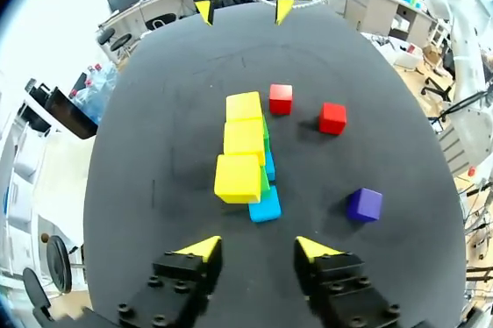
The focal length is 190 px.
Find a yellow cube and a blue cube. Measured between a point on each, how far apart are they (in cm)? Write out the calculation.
Yellow cube: pixel (238, 172), depth ≈ 13.2 cm
Blue cube: pixel (267, 210), depth ≈ 17.9 cm
Gap across the image ≈ 4.5 cm
Depth gap = 17.9 - 13.2 = 4.7 cm
Total distance = √(gap across the image² + depth gap²) = √(4.5² + 4.7²) = 6.5 cm
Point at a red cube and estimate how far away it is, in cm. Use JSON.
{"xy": [333, 113], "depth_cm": 21.6}
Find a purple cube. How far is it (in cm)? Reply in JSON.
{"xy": [365, 205], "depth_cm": 17.1}
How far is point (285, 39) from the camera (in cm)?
33.5
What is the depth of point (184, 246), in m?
0.199
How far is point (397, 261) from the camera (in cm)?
16.5
